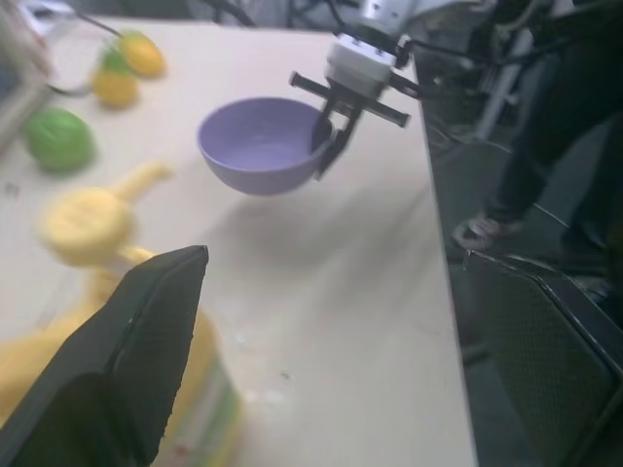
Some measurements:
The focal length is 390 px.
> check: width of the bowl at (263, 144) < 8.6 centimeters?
No
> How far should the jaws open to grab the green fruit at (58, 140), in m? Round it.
0.07 meters
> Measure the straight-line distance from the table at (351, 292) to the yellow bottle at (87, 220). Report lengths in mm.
250 millimeters
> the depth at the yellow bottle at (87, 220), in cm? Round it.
15 centimeters
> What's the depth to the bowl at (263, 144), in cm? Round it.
41 centimeters
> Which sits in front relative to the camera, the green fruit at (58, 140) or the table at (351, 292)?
The table
